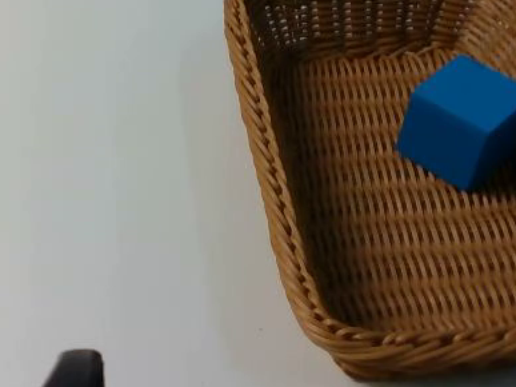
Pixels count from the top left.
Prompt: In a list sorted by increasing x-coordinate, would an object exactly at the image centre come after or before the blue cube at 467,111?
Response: before

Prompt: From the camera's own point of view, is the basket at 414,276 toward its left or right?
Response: right

